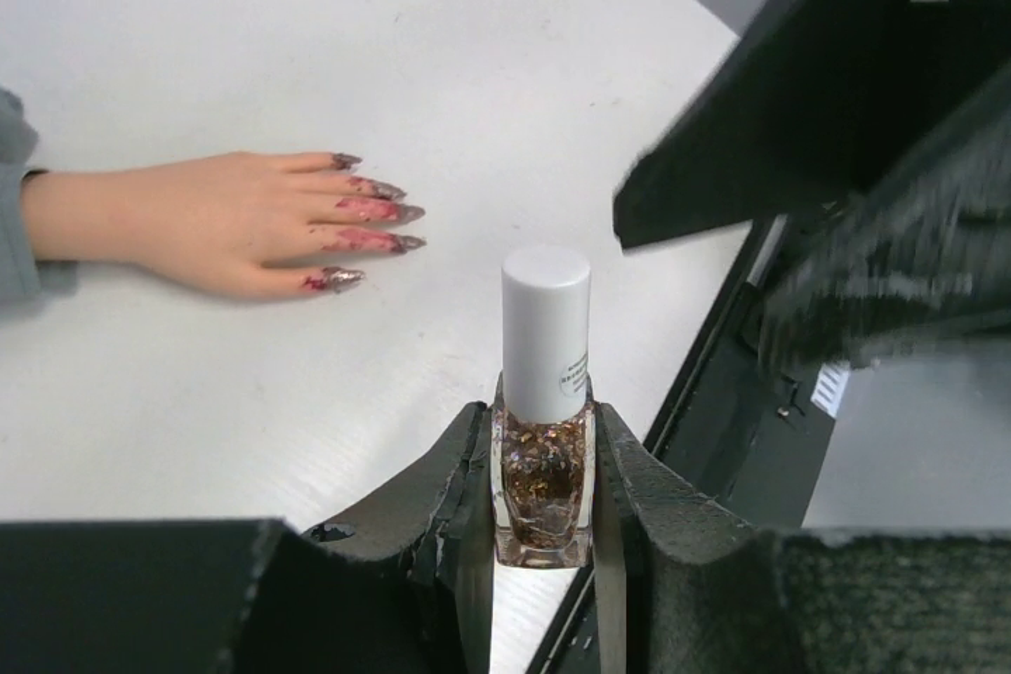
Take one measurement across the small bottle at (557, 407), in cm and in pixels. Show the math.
Real span ≈ 2.0 cm
Edges: (493, 407), (593, 407)
Span in pixels = 593 - 493 = 100 px
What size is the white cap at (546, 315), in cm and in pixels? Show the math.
Real span ≈ 3.3 cm
Edges: (546, 246), (546, 421)
Span in pixels = 421 - 246 = 175 px
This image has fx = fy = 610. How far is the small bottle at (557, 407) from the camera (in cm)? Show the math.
Depth = focal length × real span / span in pixels = 610 × 2.0 / 100 = 12.2 cm
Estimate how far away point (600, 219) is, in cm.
49.9
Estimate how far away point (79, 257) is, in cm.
31.8
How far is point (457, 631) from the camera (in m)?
0.075
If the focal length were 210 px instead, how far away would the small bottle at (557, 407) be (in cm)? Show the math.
Depth = focal length × real span / span in pixels = 210 × 2.0 / 100 = 4.2 cm
